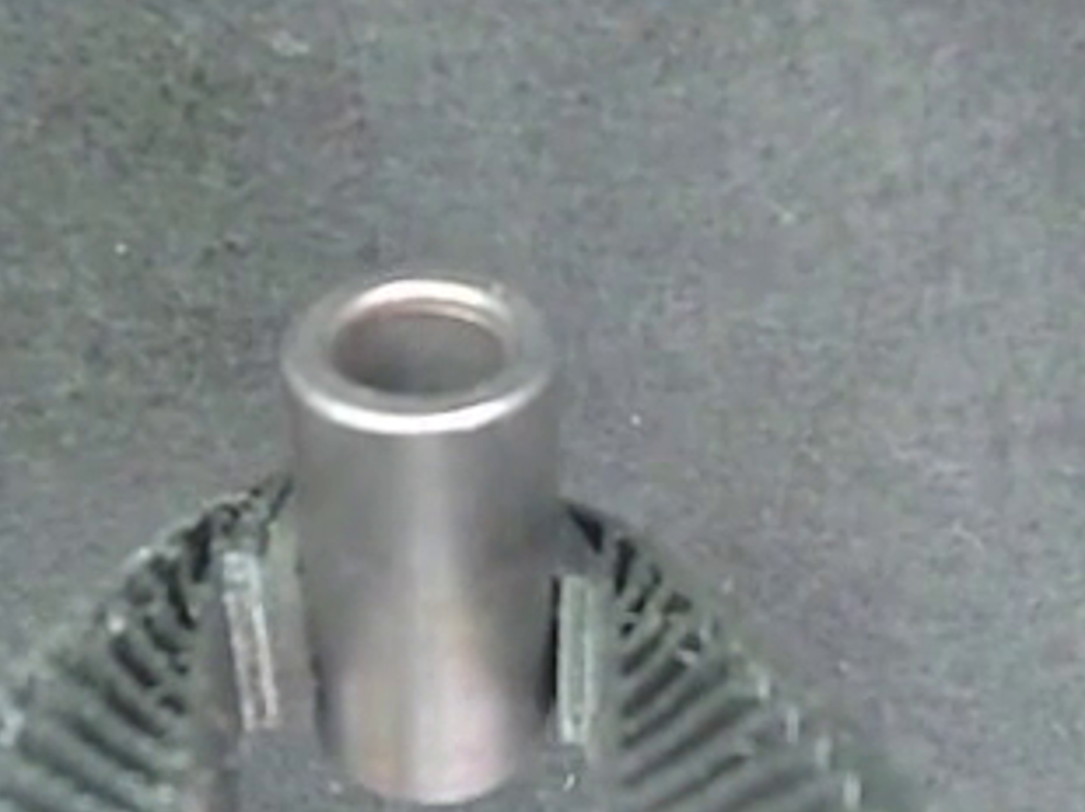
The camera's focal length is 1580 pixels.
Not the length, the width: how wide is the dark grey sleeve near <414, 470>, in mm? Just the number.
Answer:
20
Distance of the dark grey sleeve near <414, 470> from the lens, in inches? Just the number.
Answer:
4.1
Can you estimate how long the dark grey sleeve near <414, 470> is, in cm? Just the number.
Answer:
3.9
